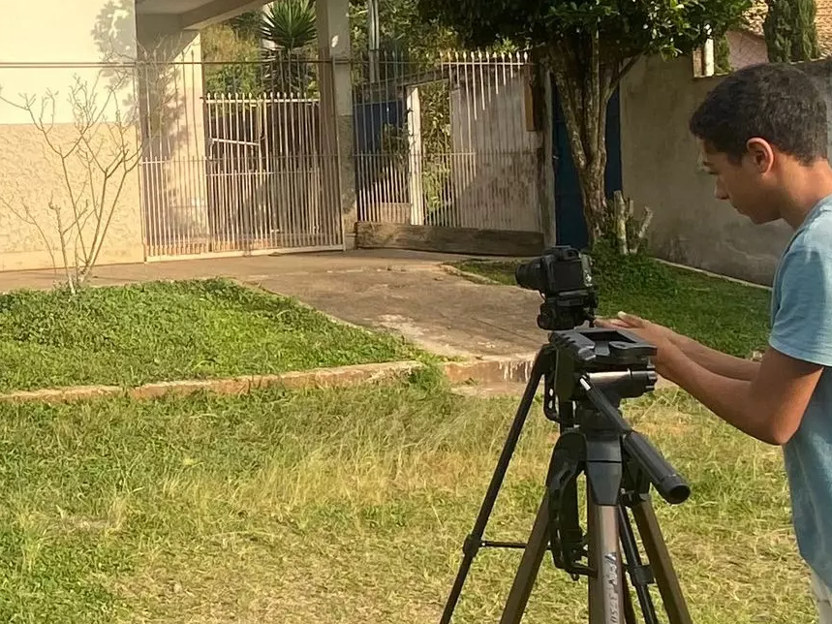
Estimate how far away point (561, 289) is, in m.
2.662
